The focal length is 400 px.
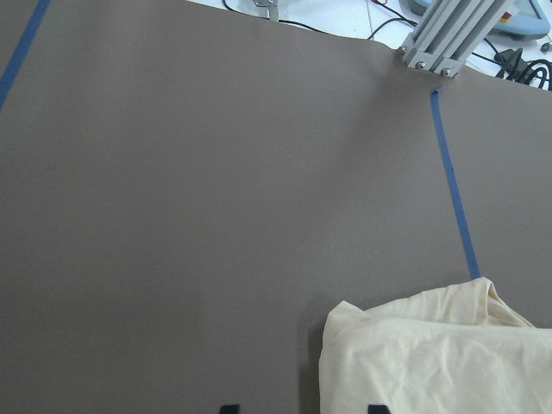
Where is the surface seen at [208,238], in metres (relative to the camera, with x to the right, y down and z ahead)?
(-0.050, 0.021, 0.295)

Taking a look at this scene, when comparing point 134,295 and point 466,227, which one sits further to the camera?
point 466,227

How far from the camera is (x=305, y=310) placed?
287mm

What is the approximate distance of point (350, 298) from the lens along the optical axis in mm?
301

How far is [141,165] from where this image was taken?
30.9cm

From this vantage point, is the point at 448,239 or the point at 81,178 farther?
the point at 448,239

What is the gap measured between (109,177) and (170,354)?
0.449 feet

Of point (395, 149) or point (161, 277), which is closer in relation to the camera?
point (161, 277)

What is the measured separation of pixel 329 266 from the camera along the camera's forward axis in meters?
0.309

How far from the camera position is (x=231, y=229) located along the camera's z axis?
30.3 centimetres

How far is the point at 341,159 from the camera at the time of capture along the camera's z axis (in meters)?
0.364

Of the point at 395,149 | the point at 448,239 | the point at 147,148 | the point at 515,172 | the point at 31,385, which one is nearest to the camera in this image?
the point at 31,385

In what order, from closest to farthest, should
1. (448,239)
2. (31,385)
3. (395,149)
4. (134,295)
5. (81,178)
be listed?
(31,385)
(134,295)
(81,178)
(448,239)
(395,149)

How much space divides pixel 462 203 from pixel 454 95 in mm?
148

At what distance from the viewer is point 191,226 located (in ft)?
0.970

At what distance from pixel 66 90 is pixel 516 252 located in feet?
1.356

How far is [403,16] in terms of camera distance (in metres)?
0.705

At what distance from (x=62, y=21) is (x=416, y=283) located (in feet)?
1.251

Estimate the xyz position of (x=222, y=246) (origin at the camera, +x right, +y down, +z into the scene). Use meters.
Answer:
(-0.039, 0.027, 0.294)

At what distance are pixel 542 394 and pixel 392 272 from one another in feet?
0.464

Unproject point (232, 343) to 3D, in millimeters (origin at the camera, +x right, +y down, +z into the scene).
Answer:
(-29, 88, 263)

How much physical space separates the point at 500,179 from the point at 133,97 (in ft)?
1.182

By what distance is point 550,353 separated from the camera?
0.319 meters
